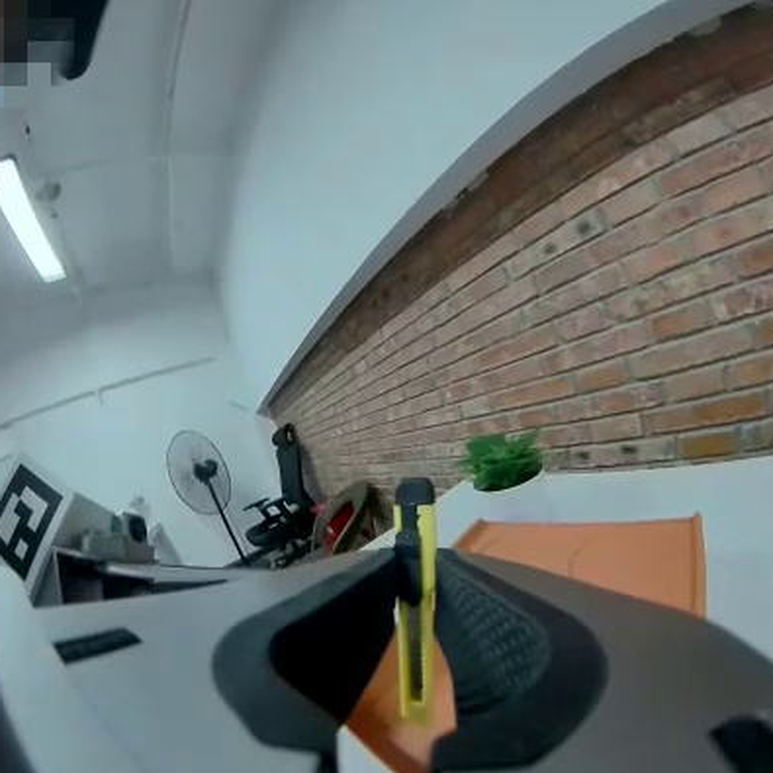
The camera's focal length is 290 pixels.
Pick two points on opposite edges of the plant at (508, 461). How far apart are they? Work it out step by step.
Real size ≈ 11.4 cm
Endpoints: (462, 464), (540, 460)
Size in the image = √((540 − 462)² + (464 − 460)²) = 78 px
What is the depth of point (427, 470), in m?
1.129
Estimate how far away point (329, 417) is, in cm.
171.8
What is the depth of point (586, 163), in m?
0.440
